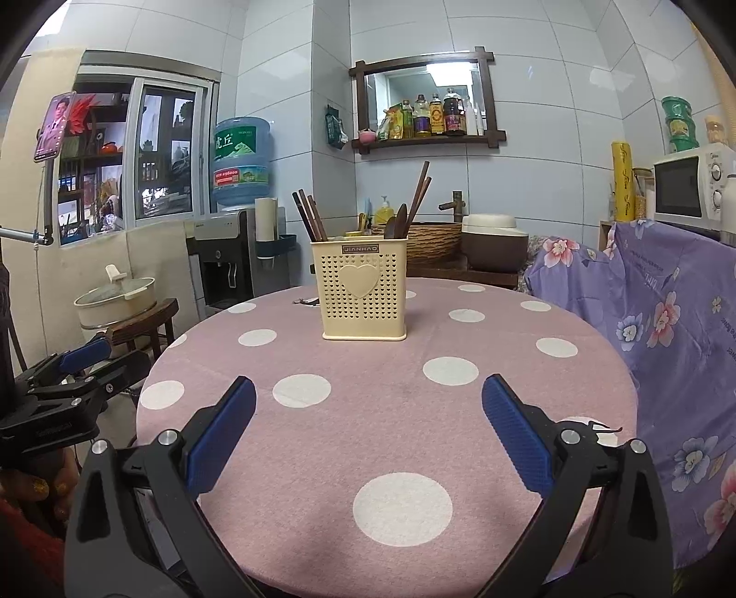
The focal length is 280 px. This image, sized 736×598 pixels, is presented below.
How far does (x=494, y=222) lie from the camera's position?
79.7 centimetres

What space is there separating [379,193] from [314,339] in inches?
44.82

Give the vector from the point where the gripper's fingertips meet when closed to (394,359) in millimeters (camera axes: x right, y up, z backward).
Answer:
(34, -47, -247)

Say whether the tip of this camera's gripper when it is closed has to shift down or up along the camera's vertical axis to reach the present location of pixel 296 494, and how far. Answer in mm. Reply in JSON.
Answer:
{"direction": "down", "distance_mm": 113}

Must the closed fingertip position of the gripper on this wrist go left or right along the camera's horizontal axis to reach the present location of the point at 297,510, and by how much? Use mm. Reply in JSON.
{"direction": "left", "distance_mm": 53}

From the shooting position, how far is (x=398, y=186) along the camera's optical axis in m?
1.35

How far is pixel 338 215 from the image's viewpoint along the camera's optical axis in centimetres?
131.0

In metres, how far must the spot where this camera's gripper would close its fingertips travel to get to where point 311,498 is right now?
0.13

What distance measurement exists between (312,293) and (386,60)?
137.7 centimetres

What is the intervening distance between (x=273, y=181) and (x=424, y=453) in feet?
4.14

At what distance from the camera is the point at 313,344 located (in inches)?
17.02

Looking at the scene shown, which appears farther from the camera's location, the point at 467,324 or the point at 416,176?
the point at 416,176

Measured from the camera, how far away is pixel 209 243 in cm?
103.7

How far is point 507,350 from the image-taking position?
37.3 centimetres

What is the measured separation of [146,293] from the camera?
0.59 metres

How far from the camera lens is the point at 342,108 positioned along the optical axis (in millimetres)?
1219

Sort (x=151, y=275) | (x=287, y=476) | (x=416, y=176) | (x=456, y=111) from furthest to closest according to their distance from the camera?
(x=416, y=176), (x=456, y=111), (x=151, y=275), (x=287, y=476)

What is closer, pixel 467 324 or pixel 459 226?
pixel 467 324

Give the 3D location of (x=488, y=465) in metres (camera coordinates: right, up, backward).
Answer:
(0.098, -0.138, -0.187)

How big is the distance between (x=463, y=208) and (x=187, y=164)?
1.37 meters

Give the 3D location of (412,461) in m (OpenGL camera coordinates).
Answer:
(0.036, -0.136, -0.204)

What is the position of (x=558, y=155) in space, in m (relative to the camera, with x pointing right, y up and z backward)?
(0.893, 0.670, -0.988)

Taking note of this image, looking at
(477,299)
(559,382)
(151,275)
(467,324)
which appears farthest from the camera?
(151,275)

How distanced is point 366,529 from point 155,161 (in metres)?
1.47

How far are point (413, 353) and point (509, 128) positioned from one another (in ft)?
4.12

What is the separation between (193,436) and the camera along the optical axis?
6.5 cm

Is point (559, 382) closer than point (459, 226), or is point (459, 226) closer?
point (559, 382)
